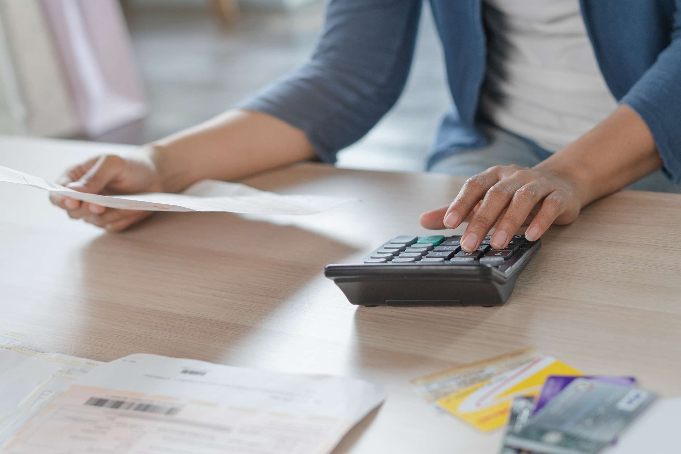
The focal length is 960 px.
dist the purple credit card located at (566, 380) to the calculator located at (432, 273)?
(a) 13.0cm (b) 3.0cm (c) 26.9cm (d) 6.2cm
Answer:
a
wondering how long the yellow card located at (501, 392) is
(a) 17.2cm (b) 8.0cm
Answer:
b
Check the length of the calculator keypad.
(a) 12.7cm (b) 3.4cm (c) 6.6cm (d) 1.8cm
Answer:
a
